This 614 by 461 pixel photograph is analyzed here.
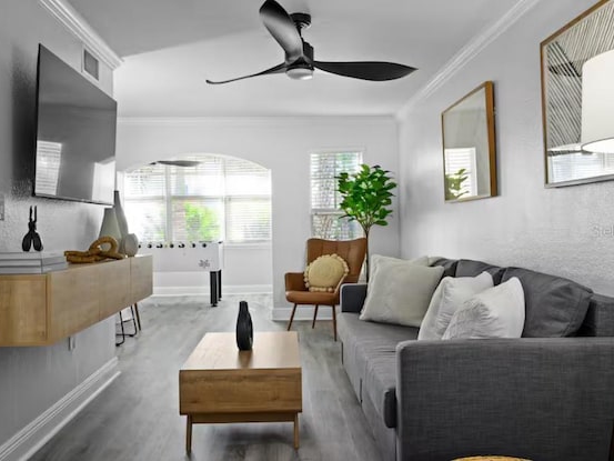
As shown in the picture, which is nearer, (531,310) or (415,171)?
(531,310)

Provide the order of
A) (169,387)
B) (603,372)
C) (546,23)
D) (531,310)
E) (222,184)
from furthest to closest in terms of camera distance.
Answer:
(222,184)
(169,387)
(546,23)
(531,310)
(603,372)

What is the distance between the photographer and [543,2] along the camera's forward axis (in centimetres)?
299

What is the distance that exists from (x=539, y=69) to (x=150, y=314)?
557cm

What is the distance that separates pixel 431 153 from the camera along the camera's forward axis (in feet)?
17.3

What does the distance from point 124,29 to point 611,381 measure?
344 cm

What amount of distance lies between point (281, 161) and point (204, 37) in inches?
118

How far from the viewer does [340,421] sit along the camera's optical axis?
3.14 metres

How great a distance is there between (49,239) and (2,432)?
1092mm

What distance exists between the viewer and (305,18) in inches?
134

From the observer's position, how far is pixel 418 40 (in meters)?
3.98

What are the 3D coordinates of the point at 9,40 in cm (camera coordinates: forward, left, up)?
(267, 148, 95)

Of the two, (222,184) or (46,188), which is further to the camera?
(222,184)

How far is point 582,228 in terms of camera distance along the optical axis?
104 inches

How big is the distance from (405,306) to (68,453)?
220cm

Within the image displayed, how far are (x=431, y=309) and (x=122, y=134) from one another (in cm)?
504

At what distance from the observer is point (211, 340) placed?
3.42 meters

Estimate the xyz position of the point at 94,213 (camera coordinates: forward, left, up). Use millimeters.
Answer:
(3936, 1558, 122)

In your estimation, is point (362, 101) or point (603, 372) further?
point (362, 101)

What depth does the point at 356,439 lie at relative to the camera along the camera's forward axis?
2867 mm

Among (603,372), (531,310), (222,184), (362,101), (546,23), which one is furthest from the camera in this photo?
(222,184)

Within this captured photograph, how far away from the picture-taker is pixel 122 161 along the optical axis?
668 cm

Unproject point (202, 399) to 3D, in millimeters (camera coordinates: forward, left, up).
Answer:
(2688, 523, -846)
